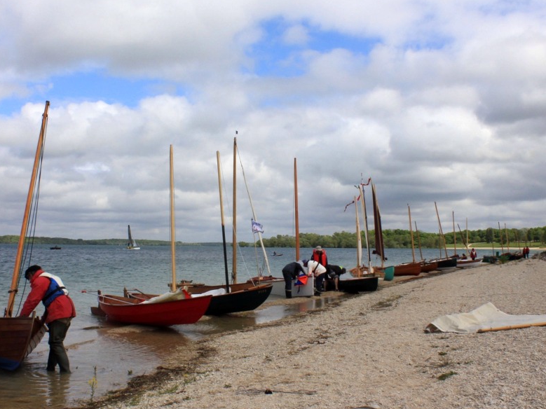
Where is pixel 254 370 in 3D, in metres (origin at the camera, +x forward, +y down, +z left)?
(9.63, 2.98, 0.33)

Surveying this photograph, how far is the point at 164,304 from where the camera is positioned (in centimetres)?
1643

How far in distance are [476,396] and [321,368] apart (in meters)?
3.00

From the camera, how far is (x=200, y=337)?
16.1m

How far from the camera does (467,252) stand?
66.5m

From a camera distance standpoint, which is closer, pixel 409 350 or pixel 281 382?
pixel 281 382

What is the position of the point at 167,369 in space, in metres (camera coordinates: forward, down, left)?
(11.07, 3.44, 2.19)

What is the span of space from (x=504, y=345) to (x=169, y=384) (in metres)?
5.73

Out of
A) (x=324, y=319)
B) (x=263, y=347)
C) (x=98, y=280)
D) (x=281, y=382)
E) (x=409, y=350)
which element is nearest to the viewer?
(x=281, y=382)

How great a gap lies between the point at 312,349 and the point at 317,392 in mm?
3990

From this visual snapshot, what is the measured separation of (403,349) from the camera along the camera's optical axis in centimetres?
981

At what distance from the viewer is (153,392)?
8.79 meters

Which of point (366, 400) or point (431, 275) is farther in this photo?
point (431, 275)

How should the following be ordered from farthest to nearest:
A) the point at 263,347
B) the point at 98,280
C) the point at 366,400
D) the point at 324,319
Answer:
1. the point at 98,280
2. the point at 324,319
3. the point at 263,347
4. the point at 366,400

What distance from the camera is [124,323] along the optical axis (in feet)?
58.4

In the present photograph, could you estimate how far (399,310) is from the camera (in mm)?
16682

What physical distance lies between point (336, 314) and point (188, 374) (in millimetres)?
9066

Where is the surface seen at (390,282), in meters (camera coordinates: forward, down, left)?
(36.22, 5.21, -7.77)

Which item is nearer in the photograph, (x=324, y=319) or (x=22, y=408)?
(x=22, y=408)

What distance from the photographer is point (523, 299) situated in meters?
16.1

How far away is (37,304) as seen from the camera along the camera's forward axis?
10.6m

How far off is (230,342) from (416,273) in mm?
31584

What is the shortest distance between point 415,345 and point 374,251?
2672 cm
